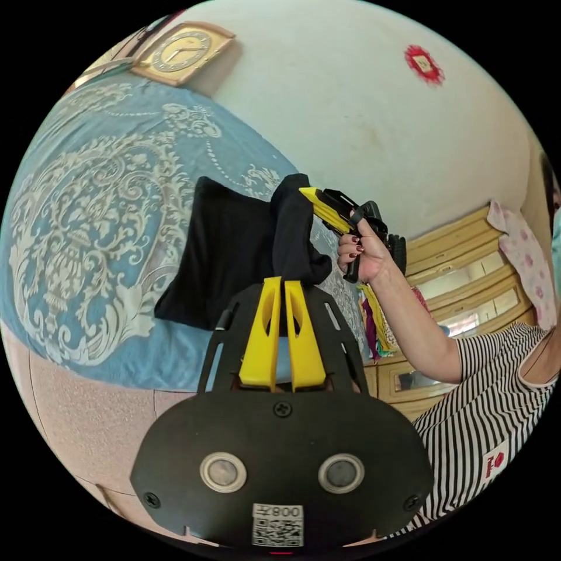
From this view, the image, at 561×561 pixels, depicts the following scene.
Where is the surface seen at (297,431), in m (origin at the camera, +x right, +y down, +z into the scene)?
(0.005, 0.047, 0.040)

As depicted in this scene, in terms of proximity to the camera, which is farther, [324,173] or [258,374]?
[324,173]

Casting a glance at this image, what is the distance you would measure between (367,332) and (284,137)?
1.09 meters

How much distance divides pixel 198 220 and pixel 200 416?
267 mm

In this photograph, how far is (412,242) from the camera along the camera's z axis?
1.29 m

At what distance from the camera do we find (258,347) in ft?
0.24

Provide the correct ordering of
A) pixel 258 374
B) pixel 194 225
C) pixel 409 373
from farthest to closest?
pixel 409 373 > pixel 194 225 > pixel 258 374

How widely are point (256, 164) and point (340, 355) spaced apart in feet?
2.04

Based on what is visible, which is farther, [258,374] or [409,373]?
[409,373]

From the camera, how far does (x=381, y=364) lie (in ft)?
4.28

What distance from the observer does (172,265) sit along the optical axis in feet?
0.67

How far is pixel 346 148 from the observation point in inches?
26.40

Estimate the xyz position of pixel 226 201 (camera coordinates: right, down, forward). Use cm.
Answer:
(-11.4, -17.0, 29.9)

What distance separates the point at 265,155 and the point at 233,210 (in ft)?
1.53

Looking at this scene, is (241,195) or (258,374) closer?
(258,374)

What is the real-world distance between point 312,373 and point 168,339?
18.4 centimetres

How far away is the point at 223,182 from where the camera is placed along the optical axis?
1.109ft

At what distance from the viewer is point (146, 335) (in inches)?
5.74

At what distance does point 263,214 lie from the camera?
367 millimetres

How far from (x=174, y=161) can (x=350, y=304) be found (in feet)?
2.58

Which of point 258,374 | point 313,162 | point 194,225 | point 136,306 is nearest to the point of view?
point 258,374

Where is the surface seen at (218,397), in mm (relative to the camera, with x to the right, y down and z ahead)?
(-23, 41, 49)

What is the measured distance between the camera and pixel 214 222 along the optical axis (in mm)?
261
